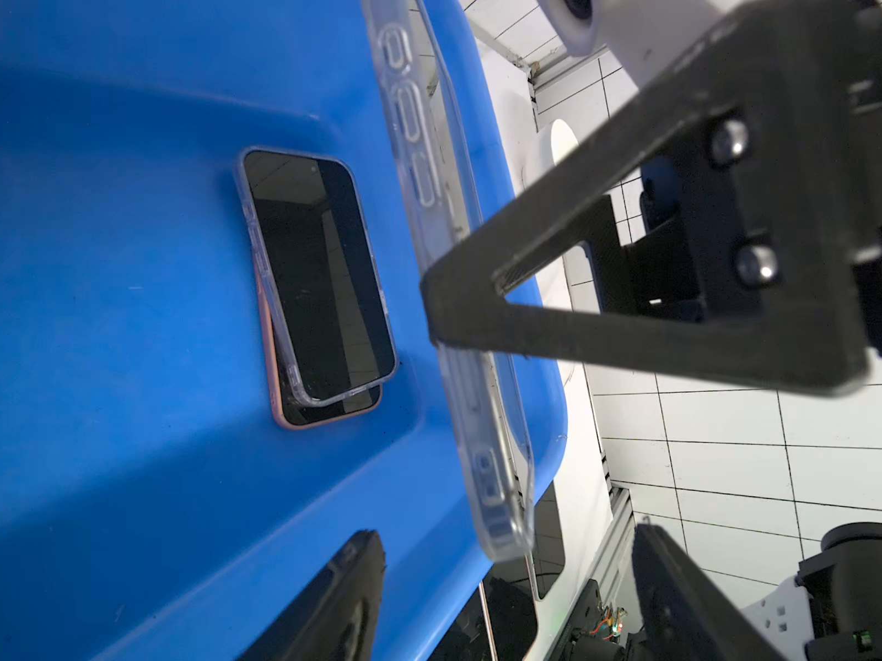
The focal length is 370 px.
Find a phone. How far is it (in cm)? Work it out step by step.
Pixel: (311, 249)
Endpoints: (261, 283), (373, 258)
Size in pixels = sqrt((373 - 261)^2 + (283 - 258)^2) = 115 px
True size ≈ 7.3 cm
Distance = focal length * true size / size in pixels = 370 * 7.3 / 115 = 23.5 cm
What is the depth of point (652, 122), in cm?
6.6
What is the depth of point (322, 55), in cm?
23.0
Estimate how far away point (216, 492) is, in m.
0.199
